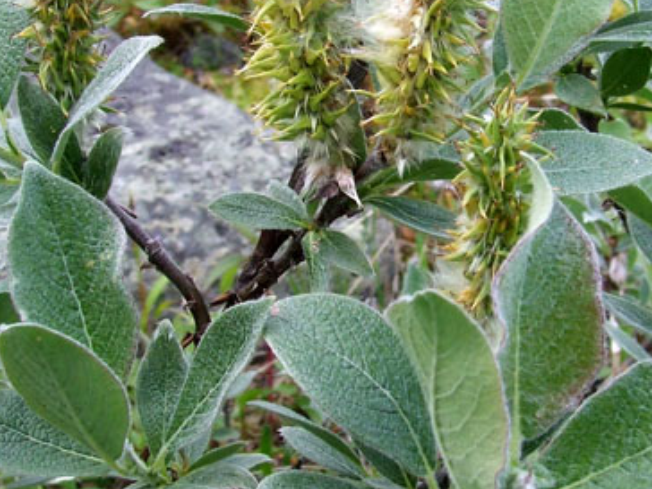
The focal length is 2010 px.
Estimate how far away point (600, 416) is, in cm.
32.4
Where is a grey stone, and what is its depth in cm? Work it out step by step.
Position in the image: (188, 163)
Edges: (149, 61), (224, 260)
Size in the image = √((224 − 149)² + (260 − 61)²) = 213 px
True size ≈ 9.4 cm
Distance = focal length × true size ÷ size in the image = 2010 × 9.4 ÷ 213 = 88.7 cm
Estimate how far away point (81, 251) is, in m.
0.34
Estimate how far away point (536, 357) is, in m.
0.33
